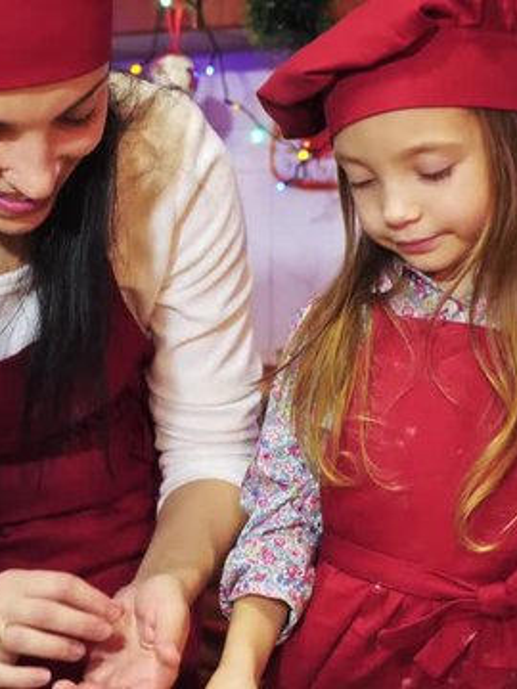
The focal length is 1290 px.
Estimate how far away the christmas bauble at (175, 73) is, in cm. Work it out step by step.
Endpoints: (150, 73), (194, 73)
True size ≈ 6.7 cm
Size in pixels = 194 − 150 = 44 px
Depth = focal length × true size / size in pixels = 1290 × 6.7 / 44 = 196.4 cm
